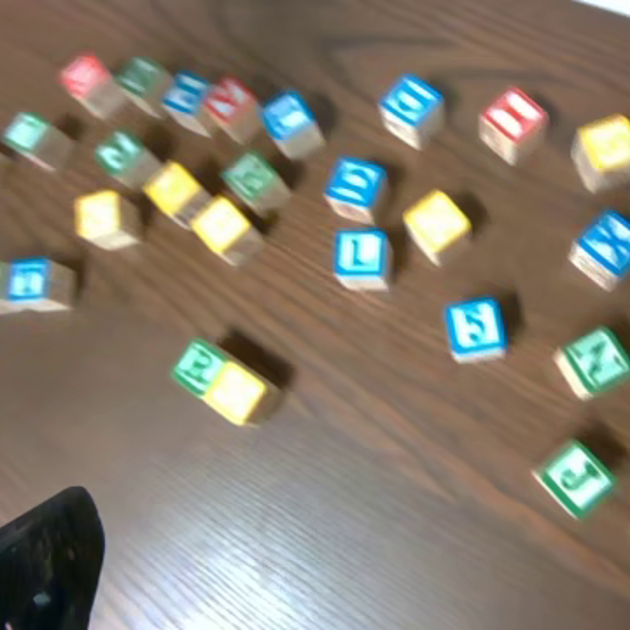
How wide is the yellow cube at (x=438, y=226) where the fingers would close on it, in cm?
3.4
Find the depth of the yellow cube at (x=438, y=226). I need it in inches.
13.9
